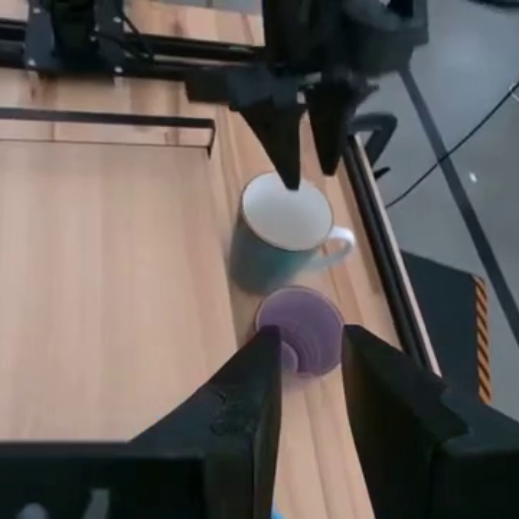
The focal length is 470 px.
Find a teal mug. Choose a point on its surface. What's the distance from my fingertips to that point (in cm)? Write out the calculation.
Where the fingertips would meet: at (318, 341), depth ≈ 10.9 cm
Teal mug: at (283, 228), depth ≈ 45.2 cm
Forward = object depth − fingertip depth = 45.2 − 10.9 = 34.3 cm
Right of the fingertips ≈ 0.0 cm
Down from the fingertips ≈ -5.0 cm
Total distance = √(forward² + right² + down²) = √(34.3² + 0.0² + (-5.0)²) = 34.7 cm
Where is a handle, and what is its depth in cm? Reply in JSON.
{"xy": [340, 232], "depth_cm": 48.5}
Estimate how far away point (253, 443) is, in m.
0.064
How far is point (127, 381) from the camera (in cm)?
31.3
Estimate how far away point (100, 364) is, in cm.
31.4
